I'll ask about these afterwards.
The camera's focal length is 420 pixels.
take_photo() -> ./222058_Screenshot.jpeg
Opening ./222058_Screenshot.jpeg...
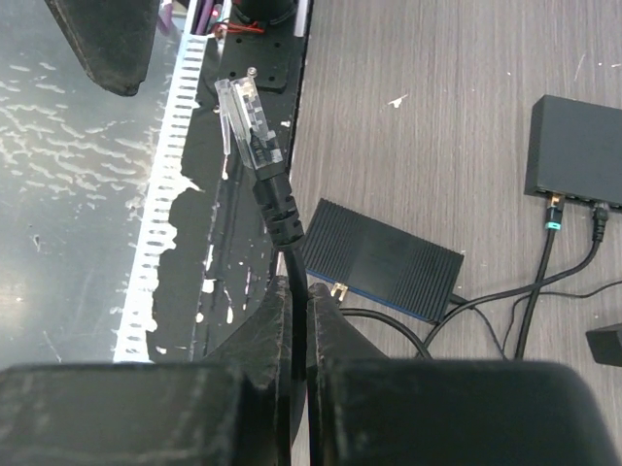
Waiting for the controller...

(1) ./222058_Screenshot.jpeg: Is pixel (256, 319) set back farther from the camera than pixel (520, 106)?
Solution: no
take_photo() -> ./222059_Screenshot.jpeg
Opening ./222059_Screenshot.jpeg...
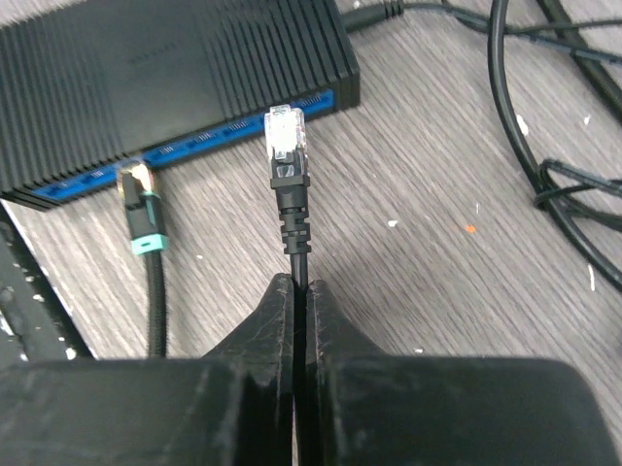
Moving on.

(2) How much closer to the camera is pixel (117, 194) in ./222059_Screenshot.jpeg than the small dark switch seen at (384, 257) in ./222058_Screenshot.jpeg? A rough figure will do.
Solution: 0.20 meters
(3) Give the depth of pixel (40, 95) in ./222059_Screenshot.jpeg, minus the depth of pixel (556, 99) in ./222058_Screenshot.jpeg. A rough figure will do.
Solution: -0.26 meters
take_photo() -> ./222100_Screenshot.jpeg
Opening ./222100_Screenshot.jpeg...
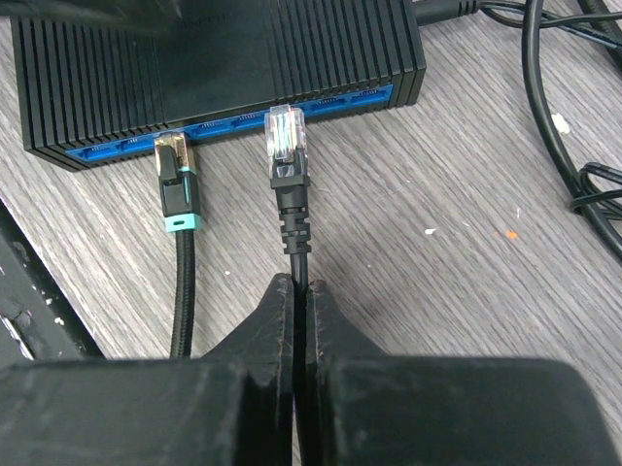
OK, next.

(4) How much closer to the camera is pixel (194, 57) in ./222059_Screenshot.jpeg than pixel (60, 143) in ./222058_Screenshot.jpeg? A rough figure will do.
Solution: 0.26 meters
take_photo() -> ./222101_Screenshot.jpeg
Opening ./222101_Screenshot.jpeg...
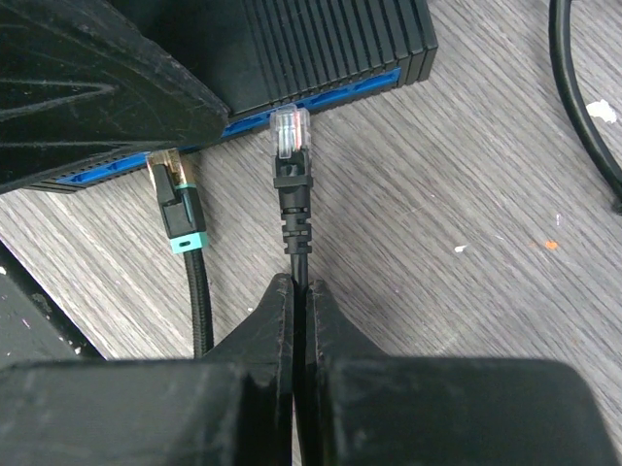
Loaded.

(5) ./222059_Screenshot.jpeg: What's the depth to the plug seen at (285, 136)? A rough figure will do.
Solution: 0.13 meters
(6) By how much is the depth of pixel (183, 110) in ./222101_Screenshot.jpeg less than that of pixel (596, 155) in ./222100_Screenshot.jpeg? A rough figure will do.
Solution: 0.05 meters
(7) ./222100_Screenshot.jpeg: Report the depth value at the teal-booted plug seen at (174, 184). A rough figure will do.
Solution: 0.15 meters
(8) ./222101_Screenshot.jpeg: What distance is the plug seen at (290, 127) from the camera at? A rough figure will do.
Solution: 0.13 meters
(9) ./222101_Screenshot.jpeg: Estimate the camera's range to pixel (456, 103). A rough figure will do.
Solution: 0.14 meters
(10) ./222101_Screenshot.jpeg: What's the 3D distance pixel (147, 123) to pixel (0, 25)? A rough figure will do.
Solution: 0.04 meters
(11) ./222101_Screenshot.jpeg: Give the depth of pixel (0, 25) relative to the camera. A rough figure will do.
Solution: 0.07 meters
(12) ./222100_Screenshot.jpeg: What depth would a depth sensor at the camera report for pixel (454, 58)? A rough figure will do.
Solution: 0.16 meters
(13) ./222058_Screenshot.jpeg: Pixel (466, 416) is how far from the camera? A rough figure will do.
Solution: 0.03 meters
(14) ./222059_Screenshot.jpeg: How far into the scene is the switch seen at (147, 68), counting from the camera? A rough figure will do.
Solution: 0.15 meters
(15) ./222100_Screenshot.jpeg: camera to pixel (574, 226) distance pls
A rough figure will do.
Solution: 0.15 meters
